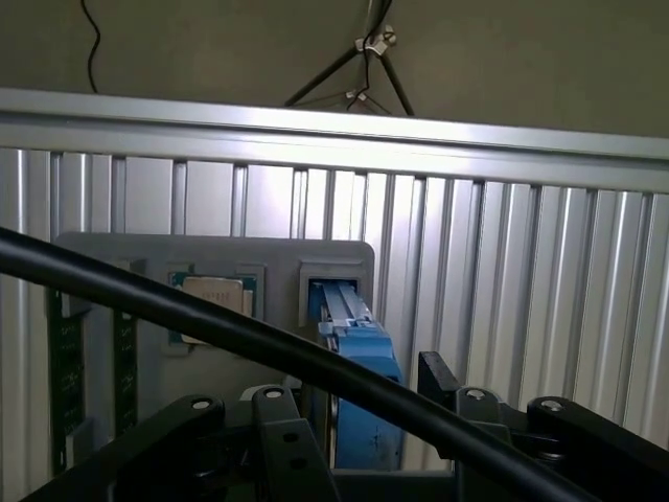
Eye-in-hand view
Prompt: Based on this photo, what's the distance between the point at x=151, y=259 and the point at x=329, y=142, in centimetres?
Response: 13.7

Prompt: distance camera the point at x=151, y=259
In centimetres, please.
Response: 25.8

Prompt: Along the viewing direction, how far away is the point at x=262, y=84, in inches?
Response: 42.1

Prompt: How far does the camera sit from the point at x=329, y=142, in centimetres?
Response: 27.3

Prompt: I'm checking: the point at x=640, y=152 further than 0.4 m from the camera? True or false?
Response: False.

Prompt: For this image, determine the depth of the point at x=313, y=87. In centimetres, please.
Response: 91.3

